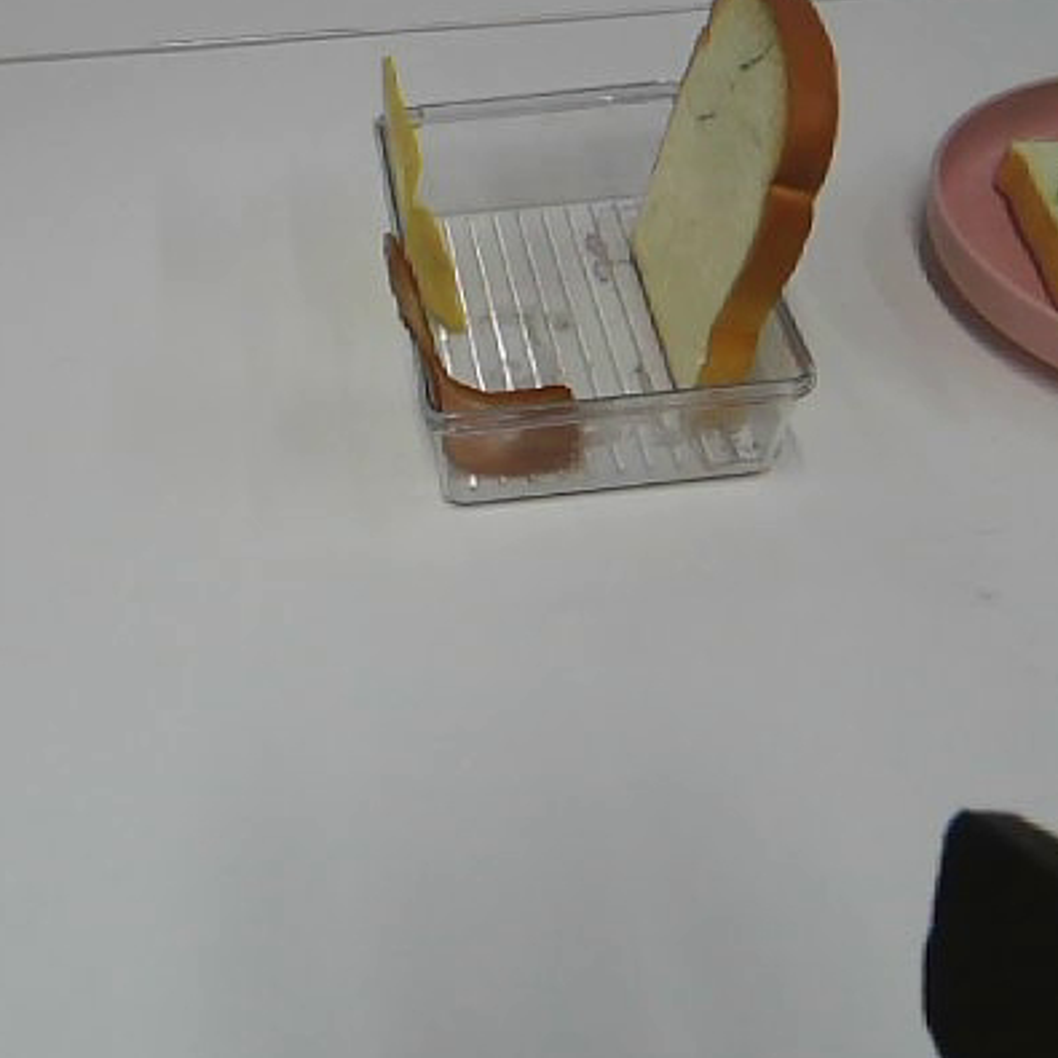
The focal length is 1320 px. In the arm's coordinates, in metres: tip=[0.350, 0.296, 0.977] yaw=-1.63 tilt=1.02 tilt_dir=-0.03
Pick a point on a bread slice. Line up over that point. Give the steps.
Bread slice: at (748, 143)
Going straight down, the gripper lands: below the picture
Error right in the picture: about 0.111 m
Error up in the picture: about 0.336 m
Picture right, in the arm's axes = (cos(yaw), sin(yaw)) = (cos(-1.63), sin(-1.63)) = (-0.059, -0.998)
Picture up, in the arm's axes = (-sin(yaw), cos(yaw)) = (0.998, -0.059)
Move = error right * picture right + error up * picture up = 0.111 * (-0.059, -0.998) + 0.336 * (0.998, -0.059) = (0.329, -0.131) m
New position = tip + move = (0.350, 0.296) + (0.329, -0.131) = (0.679, 0.165) m
Length of the move = sqrt(0.329^2 + (-0.131)^2) = 0.354 m
Lined up before the move (within 0.02 m)? 0.354 >= 0.02, so no
